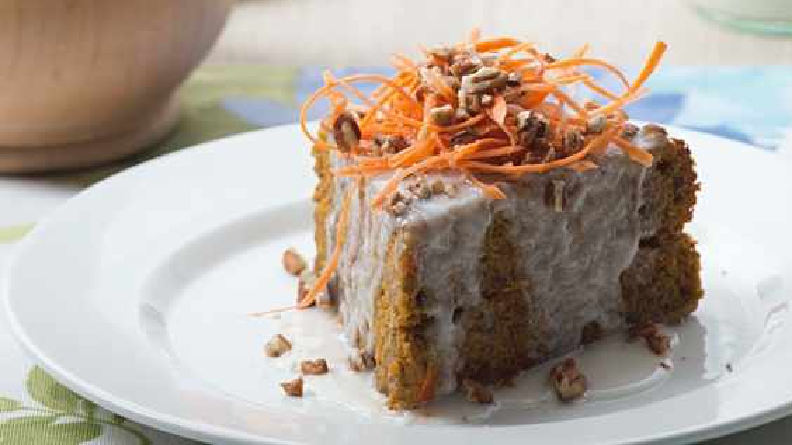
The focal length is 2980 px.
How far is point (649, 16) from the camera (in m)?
0.995
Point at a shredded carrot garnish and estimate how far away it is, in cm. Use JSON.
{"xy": [476, 117], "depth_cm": 74.4}
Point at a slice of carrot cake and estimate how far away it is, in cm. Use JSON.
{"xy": [495, 215], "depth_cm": 73.9}
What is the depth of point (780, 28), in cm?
97.9
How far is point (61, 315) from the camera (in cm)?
75.5
